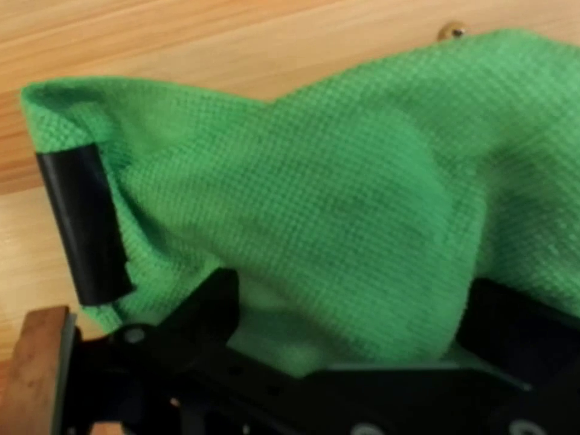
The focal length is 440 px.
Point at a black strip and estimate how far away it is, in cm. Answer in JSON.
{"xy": [86, 224], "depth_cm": 14.2}
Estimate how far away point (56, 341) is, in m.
0.100
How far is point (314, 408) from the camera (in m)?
0.075
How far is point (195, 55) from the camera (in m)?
0.147
